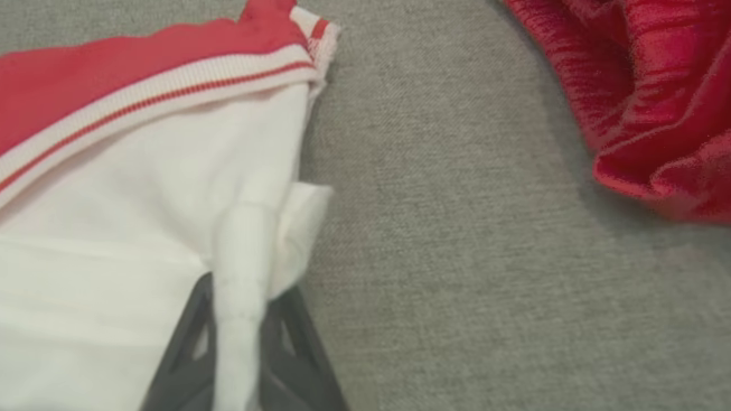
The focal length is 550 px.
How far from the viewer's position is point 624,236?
0.138m

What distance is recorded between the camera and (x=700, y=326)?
0.126 m

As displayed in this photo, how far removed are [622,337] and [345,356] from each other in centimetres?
5.5

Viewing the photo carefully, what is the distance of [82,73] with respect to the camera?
14.0 cm

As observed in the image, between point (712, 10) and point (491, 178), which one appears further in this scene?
point (491, 178)

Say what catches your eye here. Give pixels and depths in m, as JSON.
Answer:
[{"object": "red cloth", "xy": [725, 11], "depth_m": 0.123}]

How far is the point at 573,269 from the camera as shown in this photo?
131 millimetres

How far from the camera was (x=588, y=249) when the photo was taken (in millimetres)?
135

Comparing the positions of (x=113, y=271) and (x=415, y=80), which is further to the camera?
(x=415, y=80)

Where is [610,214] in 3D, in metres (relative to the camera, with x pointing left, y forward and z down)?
(-0.054, 0.141, 0.002)

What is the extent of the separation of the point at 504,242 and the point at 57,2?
0.166 metres

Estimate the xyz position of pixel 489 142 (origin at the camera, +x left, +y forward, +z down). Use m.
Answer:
(-0.030, 0.152, -0.016)

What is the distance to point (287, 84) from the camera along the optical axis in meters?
0.135

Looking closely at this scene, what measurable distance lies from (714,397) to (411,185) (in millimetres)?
72

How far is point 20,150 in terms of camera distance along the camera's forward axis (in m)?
0.121

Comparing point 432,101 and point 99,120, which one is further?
point 432,101

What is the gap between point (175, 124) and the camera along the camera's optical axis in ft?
0.418

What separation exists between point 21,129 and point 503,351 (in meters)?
0.124
